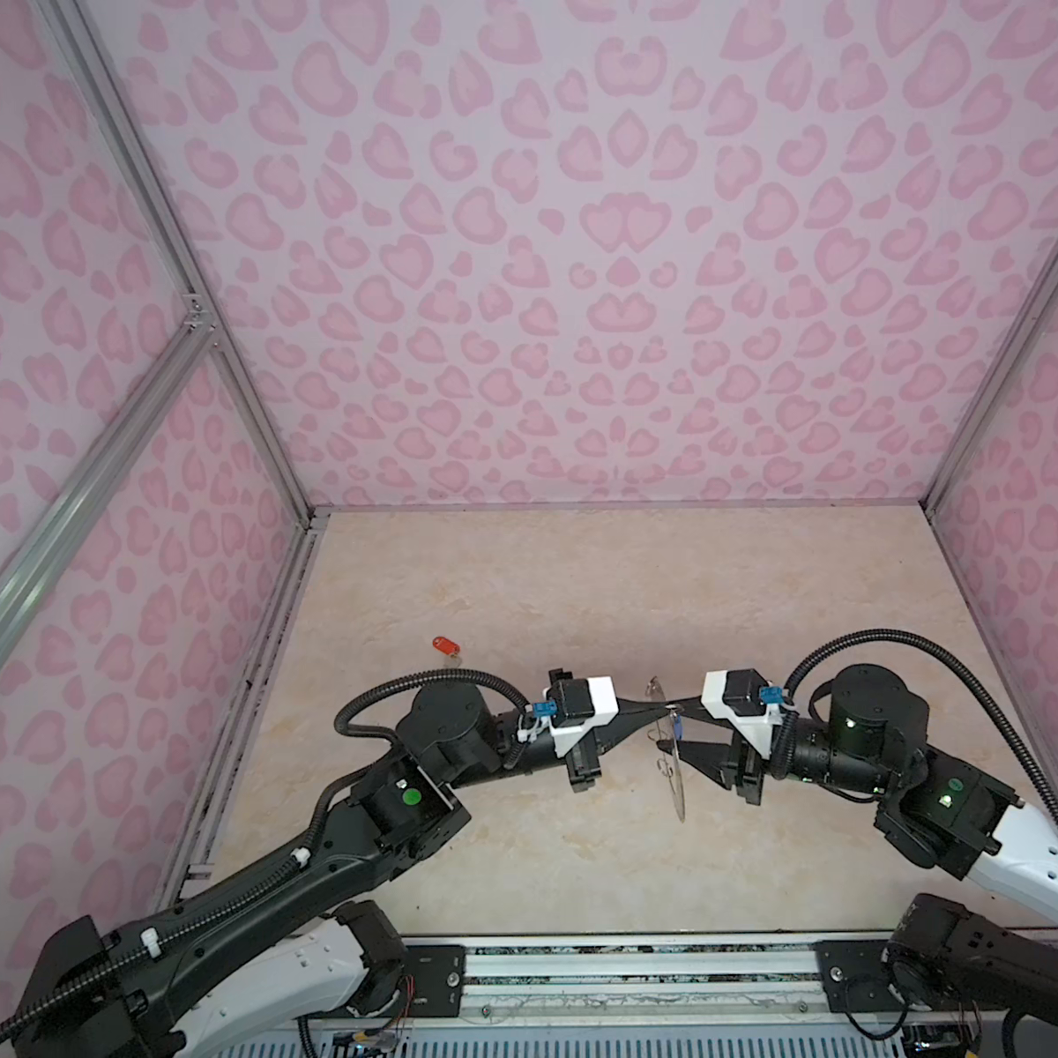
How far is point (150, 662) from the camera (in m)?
0.859
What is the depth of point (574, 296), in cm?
95.8
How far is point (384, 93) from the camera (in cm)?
77.2
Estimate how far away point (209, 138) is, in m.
0.794
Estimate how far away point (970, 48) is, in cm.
74.0
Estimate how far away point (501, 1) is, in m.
0.719
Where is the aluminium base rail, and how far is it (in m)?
(744, 982), 0.761 m
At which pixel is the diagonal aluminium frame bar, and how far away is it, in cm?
(193, 336), 90.0 cm
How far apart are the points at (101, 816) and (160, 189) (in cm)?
76.1
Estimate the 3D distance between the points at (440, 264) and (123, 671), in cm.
67.3
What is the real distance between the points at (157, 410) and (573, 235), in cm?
57.6
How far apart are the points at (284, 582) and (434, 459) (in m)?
0.345
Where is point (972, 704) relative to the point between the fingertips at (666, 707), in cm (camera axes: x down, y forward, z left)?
-2.1, -8.3, -23.1
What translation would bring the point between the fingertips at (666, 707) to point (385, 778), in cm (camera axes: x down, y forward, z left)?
5.0, -4.3, 24.4
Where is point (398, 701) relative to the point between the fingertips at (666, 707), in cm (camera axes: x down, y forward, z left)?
-3.7, -14.9, 20.3
